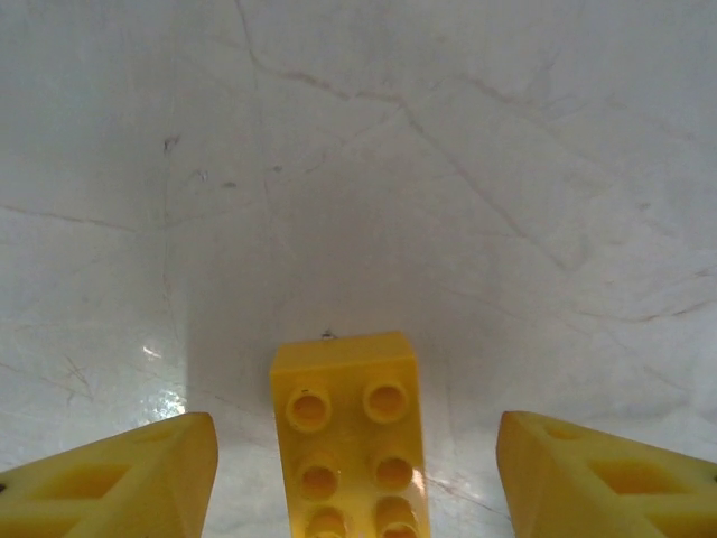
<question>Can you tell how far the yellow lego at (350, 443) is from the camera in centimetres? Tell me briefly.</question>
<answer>About 9 cm.</answer>
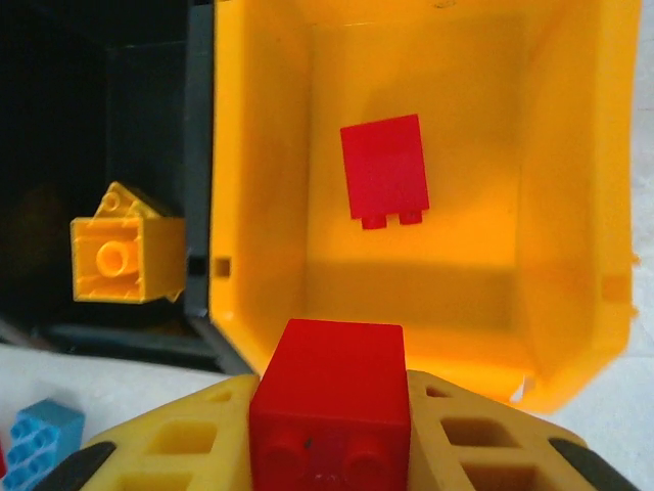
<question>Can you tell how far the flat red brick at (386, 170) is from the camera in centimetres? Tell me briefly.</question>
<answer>About 16 cm.</answer>
